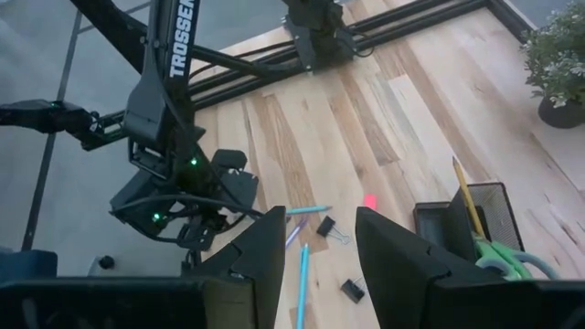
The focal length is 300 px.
Dragging a cursor across the photo from the right edge to the left edge, which would it pass first, the teal pen at pixel [305, 247] or the green-handled scissors at pixel [503, 259]?
the green-handled scissors
Which sits closer to the frame's right border: the teal pen at pixel [305, 247] or the green-handled scissors at pixel [503, 259]?
the green-handled scissors
To make 'the teal pen at pixel [305, 247] is ___ the camera than the green-handled scissors at pixel [503, 259]' false, which would you put in the blank, farther from or closer to?
closer to
Assuming identical actual sizes, which would cover fewer pixels: the teal pen at pixel [305, 247] or the green-handled scissors at pixel [503, 259]?
the teal pen
